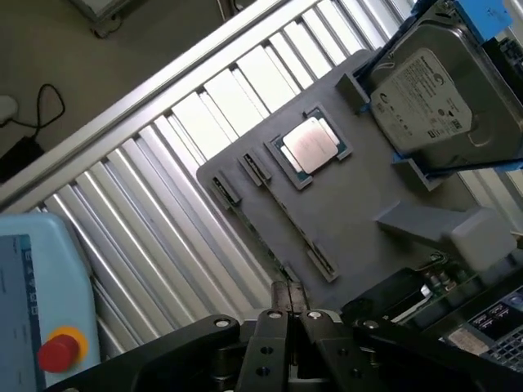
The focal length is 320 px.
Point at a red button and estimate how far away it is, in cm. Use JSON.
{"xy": [59, 353], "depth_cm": 27.5}
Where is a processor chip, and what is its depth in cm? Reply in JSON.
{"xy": [309, 146], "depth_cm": 29.9}
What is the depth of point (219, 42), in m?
0.318
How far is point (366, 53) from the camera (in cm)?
31.1
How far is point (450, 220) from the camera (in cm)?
19.6
